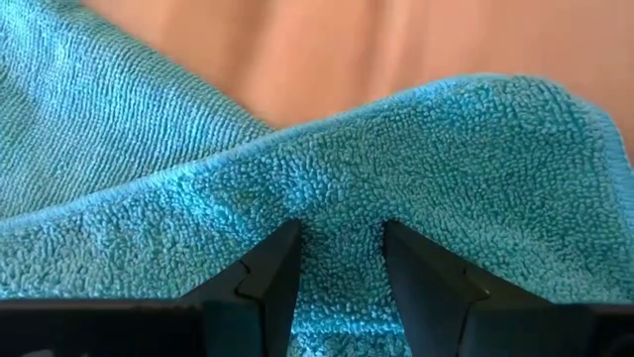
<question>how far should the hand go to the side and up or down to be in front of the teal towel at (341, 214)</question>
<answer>0 cm to the left / 1 cm up</answer>
